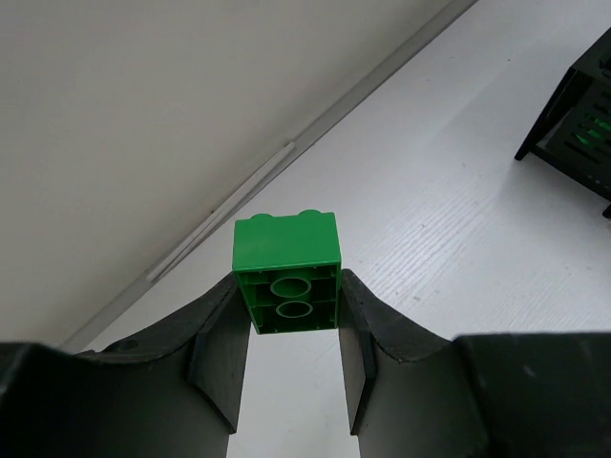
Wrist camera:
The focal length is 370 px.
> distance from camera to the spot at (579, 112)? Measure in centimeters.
31.8 cm
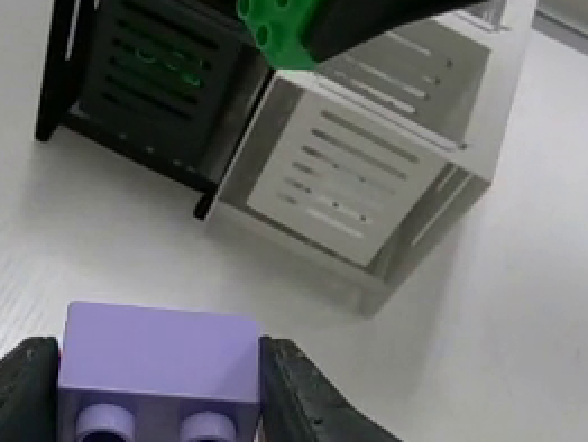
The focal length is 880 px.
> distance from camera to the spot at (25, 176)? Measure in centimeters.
47.4 cm
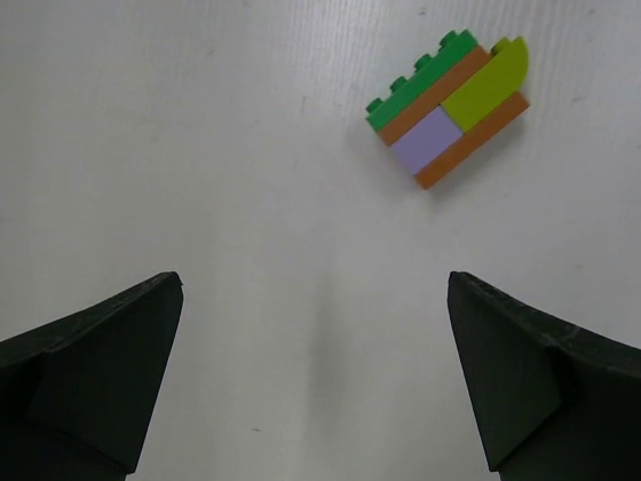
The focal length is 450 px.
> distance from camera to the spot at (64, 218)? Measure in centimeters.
30.8 cm
